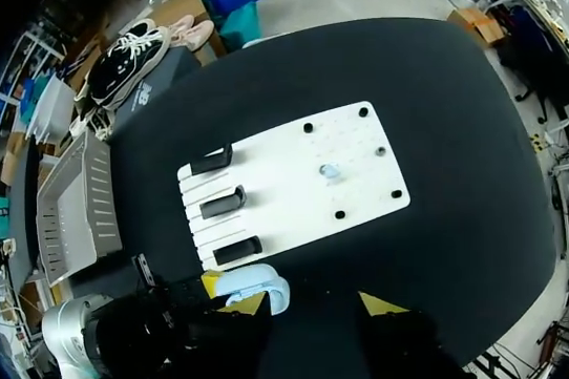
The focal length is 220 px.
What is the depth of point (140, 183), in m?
0.289
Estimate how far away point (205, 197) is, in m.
0.279
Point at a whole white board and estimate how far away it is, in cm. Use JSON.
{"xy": [299, 189], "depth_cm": 27.9}
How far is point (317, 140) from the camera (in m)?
0.282
